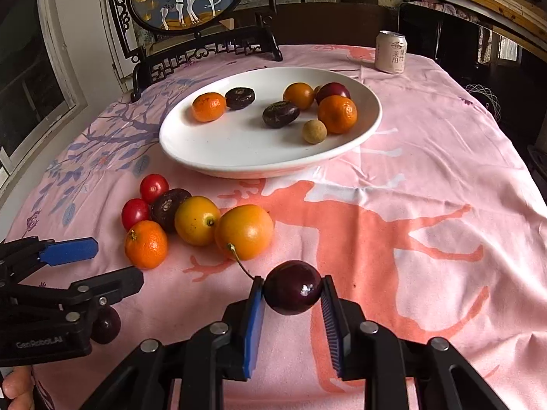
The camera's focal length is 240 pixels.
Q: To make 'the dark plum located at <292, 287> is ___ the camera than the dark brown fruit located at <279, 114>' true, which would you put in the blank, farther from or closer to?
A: Closer to
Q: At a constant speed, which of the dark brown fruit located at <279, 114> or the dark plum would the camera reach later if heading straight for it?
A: The dark brown fruit
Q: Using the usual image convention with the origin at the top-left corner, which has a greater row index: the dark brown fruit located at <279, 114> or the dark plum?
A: The dark plum
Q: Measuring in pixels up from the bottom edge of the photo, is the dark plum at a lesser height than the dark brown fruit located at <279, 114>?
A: Yes
